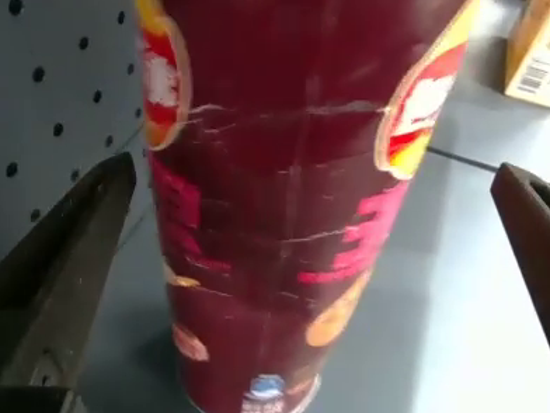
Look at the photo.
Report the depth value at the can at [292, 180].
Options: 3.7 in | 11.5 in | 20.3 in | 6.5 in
3.7 in
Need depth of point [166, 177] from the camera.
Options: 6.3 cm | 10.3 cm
10.3 cm
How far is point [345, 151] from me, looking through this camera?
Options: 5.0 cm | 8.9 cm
8.9 cm
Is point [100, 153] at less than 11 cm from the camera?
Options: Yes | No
No
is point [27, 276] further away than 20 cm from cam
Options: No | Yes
No
